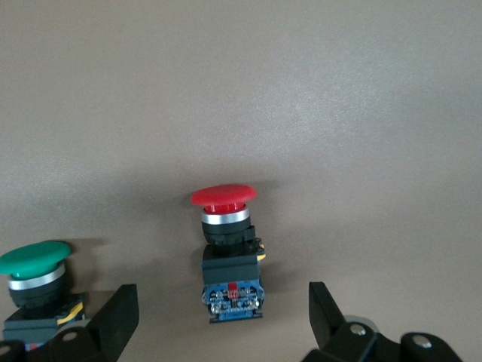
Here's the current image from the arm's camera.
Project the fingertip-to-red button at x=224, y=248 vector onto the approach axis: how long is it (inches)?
0.4 inches.
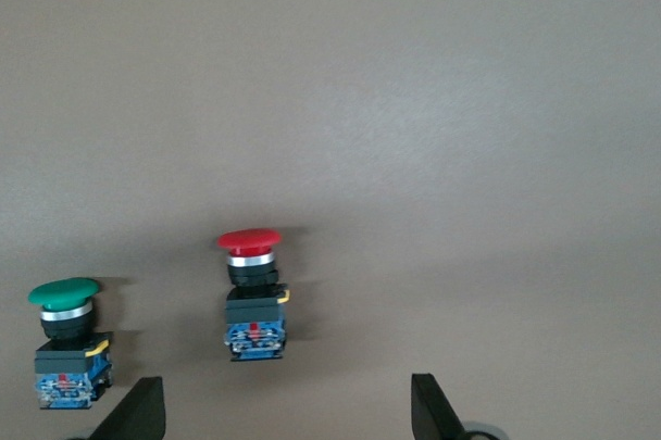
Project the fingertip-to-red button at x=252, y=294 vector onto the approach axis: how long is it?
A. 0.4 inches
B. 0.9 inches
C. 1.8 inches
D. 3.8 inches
D
